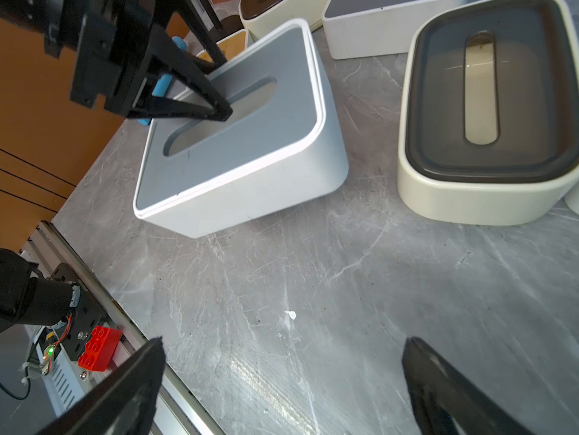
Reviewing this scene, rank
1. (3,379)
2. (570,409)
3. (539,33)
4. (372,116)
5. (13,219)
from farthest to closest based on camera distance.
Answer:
(13,219) > (3,379) > (372,116) > (539,33) > (570,409)

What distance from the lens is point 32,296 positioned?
13.83 inches

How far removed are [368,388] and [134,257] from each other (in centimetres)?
38.2

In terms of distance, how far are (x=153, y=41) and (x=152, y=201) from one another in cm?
10.7

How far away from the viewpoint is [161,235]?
39.6 centimetres

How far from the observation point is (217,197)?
0.18 meters

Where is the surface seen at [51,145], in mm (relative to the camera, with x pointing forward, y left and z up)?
(559, 563, 159)

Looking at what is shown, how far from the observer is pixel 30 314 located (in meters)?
0.35

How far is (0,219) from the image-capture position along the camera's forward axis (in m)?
0.53

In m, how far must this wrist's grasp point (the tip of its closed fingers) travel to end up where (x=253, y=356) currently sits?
0.19

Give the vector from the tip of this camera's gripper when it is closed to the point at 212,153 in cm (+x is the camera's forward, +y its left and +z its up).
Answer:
(9.3, 5.9, 9.5)

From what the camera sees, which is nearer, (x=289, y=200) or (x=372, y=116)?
(x=289, y=200)

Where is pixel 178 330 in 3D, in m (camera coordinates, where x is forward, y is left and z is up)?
(0.312, 0.143, -0.135)

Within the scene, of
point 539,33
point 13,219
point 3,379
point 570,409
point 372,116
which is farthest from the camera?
point 13,219

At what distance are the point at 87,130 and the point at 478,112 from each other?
0.79 m

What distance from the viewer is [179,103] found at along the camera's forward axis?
0.20m

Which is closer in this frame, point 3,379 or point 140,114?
point 140,114

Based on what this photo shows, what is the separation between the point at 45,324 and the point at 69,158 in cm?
40.1

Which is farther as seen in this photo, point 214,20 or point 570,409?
point 214,20

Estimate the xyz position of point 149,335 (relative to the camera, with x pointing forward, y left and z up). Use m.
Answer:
(0.327, 0.189, -0.148)

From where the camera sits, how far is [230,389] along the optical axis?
0.26 m

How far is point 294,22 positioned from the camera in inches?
7.68

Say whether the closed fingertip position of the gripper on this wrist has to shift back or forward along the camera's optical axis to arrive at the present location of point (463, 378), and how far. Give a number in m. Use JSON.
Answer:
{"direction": "back", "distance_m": 0.020}

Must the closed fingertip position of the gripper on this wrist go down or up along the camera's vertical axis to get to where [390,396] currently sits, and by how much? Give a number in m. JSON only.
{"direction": "down", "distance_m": 0.091}

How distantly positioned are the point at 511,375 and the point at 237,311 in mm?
250

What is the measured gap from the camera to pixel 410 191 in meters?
0.22

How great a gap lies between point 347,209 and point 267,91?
15.3 centimetres
